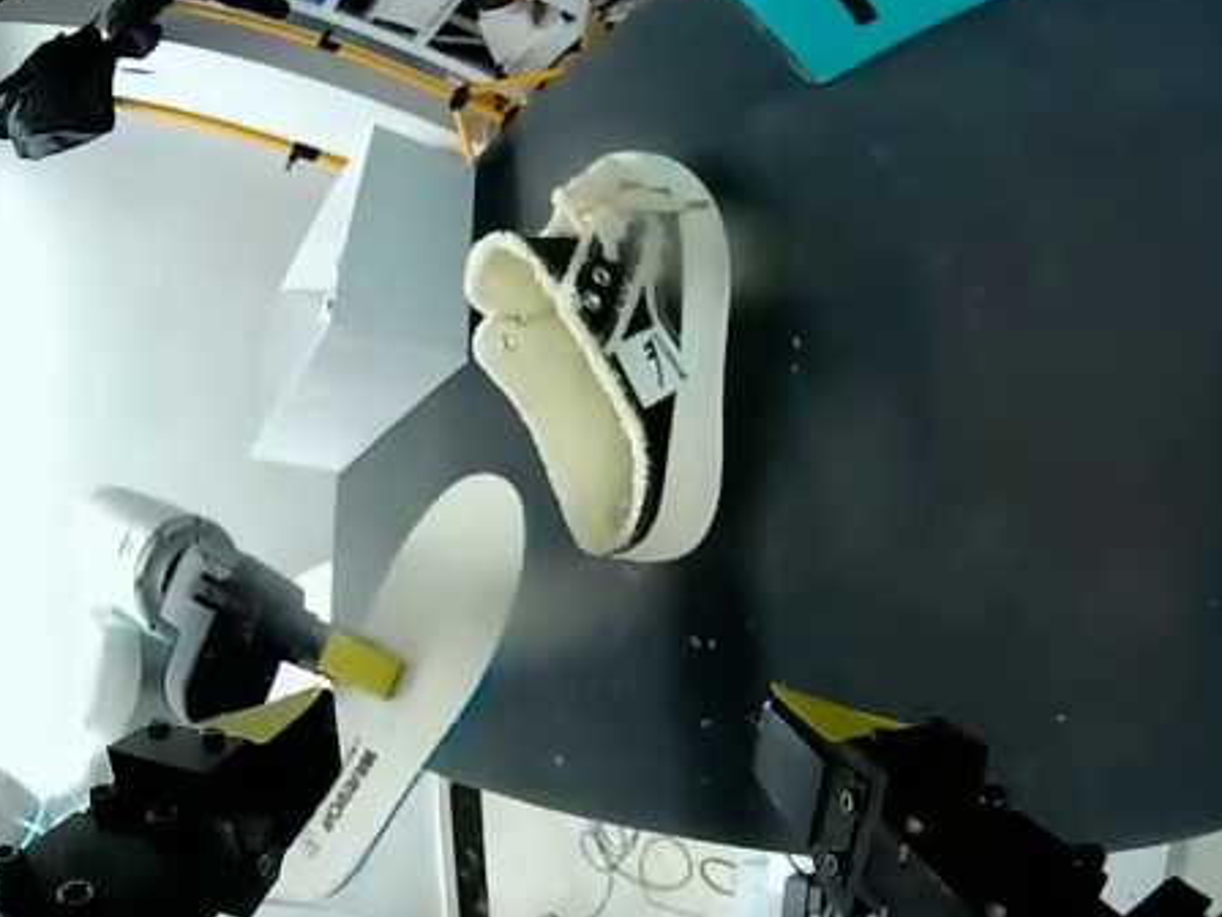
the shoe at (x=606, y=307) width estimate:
13.3 centimeters
